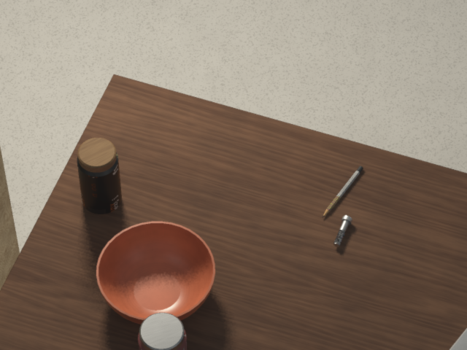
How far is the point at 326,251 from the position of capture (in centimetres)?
251.9

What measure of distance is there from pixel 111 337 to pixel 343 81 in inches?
51.07

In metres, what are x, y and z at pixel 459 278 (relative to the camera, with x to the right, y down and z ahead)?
(0.335, 0.153, 2.490)

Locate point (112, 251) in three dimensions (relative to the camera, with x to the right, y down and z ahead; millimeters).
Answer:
(-178, 112, 2469)

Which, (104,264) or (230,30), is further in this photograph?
(230,30)

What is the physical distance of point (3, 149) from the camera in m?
3.470

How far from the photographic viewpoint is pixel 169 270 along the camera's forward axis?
2493mm

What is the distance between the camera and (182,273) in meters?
2.488

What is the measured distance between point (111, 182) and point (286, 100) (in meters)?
1.101

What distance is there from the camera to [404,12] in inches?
145.50

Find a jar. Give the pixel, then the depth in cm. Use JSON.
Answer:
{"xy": [99, 176], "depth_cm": 247.4}

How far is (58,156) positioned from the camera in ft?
11.346

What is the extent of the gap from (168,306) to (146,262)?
0.083 metres

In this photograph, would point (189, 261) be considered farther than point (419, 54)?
No

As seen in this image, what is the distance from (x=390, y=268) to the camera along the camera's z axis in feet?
8.202

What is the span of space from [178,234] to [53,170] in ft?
3.275

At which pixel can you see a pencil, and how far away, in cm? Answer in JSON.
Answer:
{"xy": [343, 190], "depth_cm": 257.8}

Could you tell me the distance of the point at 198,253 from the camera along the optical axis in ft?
8.122

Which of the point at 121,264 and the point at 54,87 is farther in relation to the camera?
the point at 54,87
